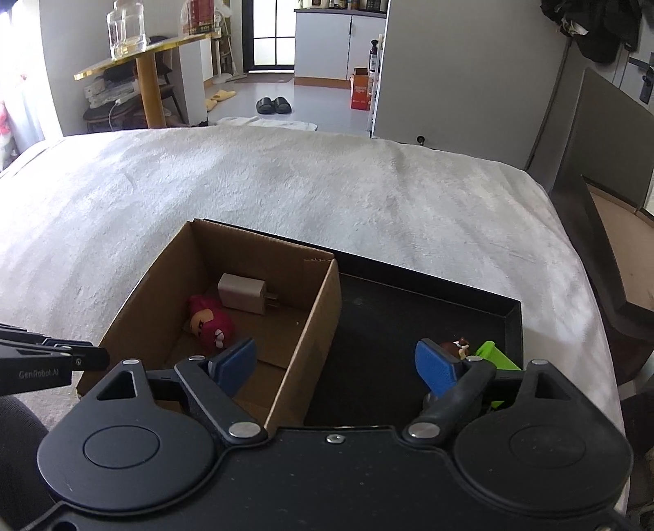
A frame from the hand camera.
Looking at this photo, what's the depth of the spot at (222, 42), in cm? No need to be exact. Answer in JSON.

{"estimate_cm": 233}

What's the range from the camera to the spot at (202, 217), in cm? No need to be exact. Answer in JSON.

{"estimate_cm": 44}

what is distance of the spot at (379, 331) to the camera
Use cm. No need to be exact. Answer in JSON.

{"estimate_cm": 32}

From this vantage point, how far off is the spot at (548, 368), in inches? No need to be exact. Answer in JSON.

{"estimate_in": 3}

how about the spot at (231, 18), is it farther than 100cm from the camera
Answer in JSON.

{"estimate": true}

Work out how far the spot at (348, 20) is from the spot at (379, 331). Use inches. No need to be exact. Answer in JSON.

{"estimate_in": 104}

